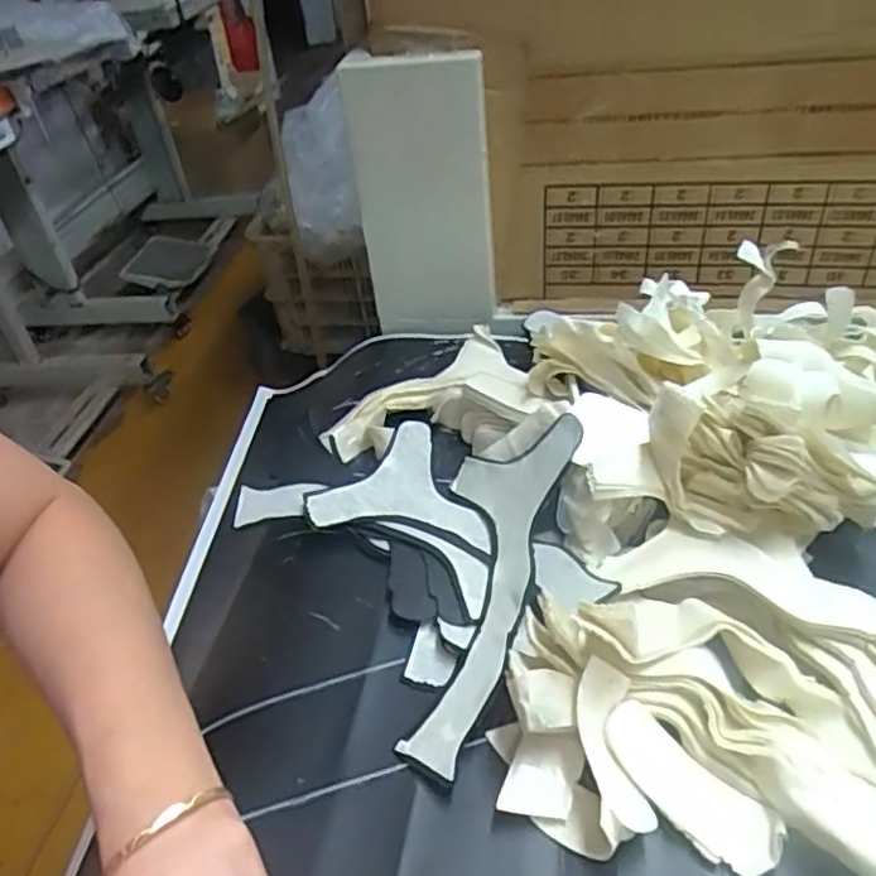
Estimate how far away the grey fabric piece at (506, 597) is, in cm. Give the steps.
Edge pixels: (565, 413), (444, 780)
Real size ≈ 19.0 cm
Size in pixels = √((565 − 444)² + (780 − 413)²) = 386 px
Focal length ≈ 750 px
Distance from the camera = focal length × real size / size in pixels = 750 × 19.0 / 386 = 36.9 cm
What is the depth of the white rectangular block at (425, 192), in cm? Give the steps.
Edge pixels: (409, 54), (425, 331)
Real size ≈ 21.4 cm
Size in pixels = √((425 − 409)² + (331 − 54)²) = 277 px
Distance from the camera = focal length × real size / size in pixels = 750 × 21.4 / 277 = 57.9 cm
